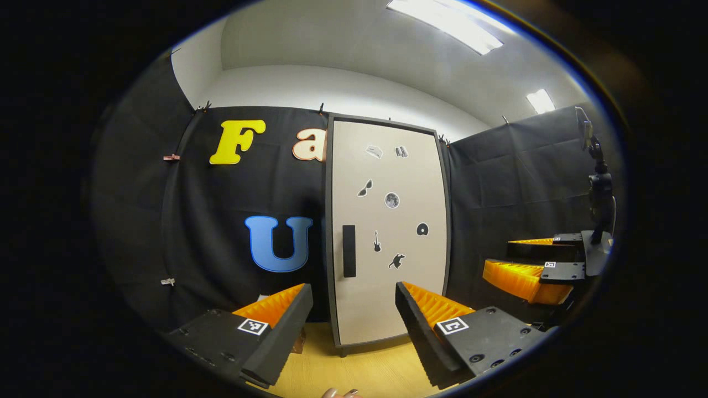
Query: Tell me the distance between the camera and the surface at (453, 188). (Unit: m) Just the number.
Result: 1.197
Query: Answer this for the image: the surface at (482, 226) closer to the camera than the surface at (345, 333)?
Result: no
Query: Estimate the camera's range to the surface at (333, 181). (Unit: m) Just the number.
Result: 0.450
